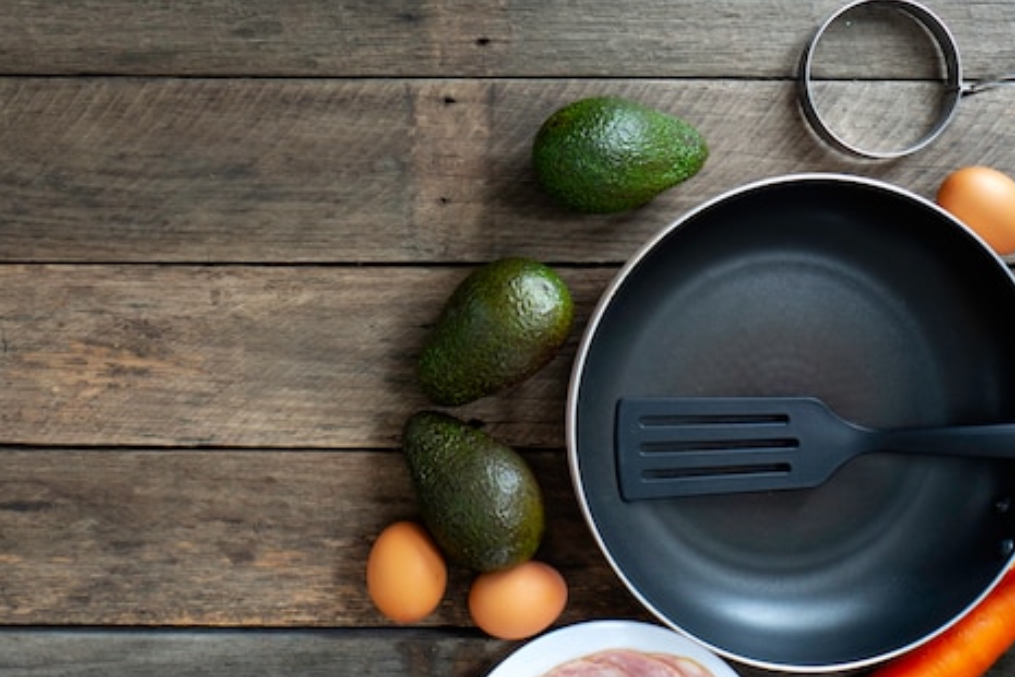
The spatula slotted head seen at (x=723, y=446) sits 102.6 cm from the camera.
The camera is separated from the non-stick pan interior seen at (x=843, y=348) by 103.3 cm.
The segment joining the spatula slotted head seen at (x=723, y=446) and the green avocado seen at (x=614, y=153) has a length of 18.1 cm.
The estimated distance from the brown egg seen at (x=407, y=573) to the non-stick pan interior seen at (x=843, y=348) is 28.5 cm.
